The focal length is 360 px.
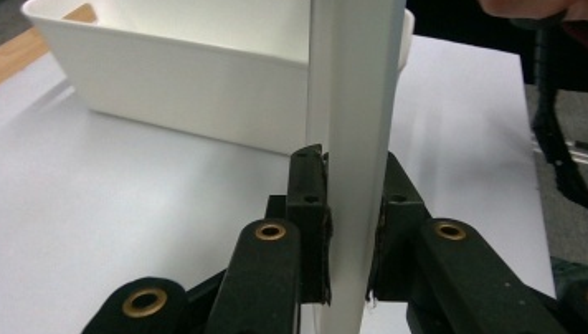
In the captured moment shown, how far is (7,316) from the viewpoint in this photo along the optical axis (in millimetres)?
212

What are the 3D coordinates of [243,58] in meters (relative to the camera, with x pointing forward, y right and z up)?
(0.228, -0.032, 0.068)

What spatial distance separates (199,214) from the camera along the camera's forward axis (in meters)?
0.258

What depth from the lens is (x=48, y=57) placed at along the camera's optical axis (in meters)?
0.395

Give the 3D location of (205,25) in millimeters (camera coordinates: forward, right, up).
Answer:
(323, -79, 127)

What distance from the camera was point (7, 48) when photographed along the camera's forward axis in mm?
442

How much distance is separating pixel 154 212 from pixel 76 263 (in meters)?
0.056

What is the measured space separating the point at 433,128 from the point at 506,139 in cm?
6.3

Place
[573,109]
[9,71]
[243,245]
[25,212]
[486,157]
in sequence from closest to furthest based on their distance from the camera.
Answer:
1. [243,245]
2. [25,212]
3. [486,157]
4. [9,71]
5. [573,109]

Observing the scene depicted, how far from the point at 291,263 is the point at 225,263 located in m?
0.180

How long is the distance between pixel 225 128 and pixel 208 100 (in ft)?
0.093

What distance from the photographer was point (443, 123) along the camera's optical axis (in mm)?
322

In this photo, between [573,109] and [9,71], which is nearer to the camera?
[9,71]

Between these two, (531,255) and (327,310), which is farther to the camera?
(531,255)

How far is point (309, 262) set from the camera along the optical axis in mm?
81

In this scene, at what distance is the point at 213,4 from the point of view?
307mm

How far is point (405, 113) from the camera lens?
331 mm

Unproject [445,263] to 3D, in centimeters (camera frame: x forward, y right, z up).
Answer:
(6.3, 2.7, -1.7)

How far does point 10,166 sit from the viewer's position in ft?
0.947

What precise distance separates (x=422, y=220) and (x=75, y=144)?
31.0cm

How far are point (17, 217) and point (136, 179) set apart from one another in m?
0.081

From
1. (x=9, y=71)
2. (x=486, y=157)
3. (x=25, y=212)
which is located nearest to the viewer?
(x=25, y=212)
